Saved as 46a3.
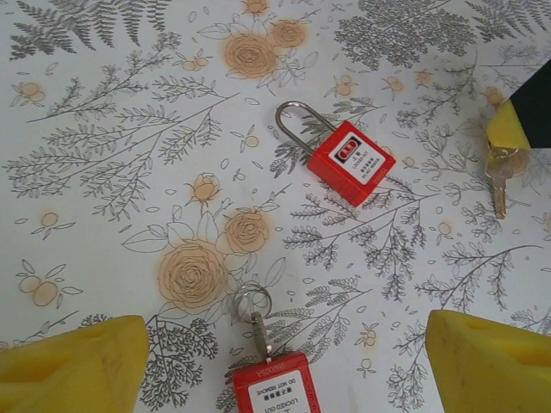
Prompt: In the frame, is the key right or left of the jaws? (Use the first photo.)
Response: Right.

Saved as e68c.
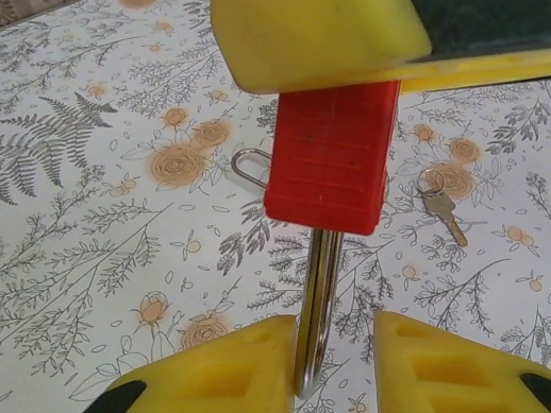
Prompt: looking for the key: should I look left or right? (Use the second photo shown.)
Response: Right.

